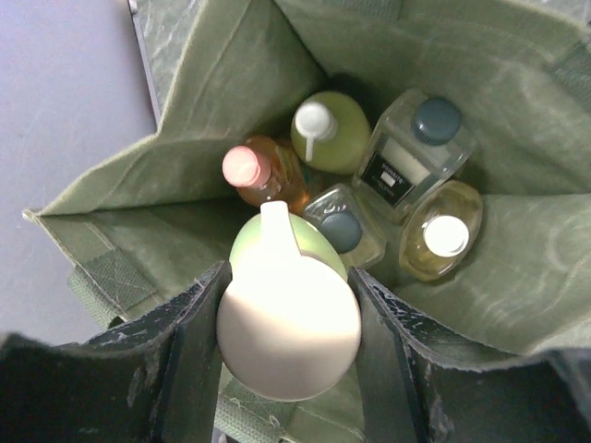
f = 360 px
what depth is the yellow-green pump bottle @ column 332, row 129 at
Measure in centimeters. 31.5 cm
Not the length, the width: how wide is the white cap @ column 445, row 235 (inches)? 1.2 in
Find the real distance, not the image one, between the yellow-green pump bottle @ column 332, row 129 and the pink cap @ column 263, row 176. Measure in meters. 0.075 m
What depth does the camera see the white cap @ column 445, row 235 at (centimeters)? 26.5 cm
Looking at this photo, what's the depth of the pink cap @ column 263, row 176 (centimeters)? 30.0 cm
